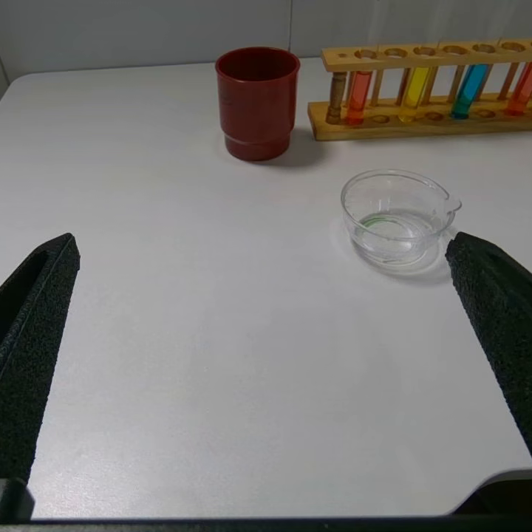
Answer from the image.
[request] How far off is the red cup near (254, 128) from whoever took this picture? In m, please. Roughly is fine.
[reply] 0.46 m
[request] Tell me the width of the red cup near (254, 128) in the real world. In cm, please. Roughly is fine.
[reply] 7 cm
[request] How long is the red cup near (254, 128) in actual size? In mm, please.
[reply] 113 mm
